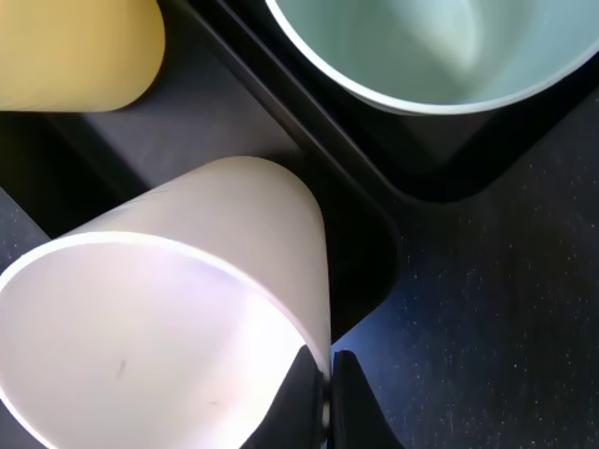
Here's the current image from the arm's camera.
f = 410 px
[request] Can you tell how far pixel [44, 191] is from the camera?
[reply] 19 cm
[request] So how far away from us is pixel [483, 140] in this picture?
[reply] 16 cm
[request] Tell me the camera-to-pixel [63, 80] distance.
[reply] 12 cm
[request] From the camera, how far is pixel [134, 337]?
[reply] 12 cm
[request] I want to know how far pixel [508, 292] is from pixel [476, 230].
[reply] 3 cm
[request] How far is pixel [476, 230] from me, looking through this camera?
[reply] 16 cm
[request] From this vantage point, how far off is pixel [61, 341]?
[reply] 10 cm
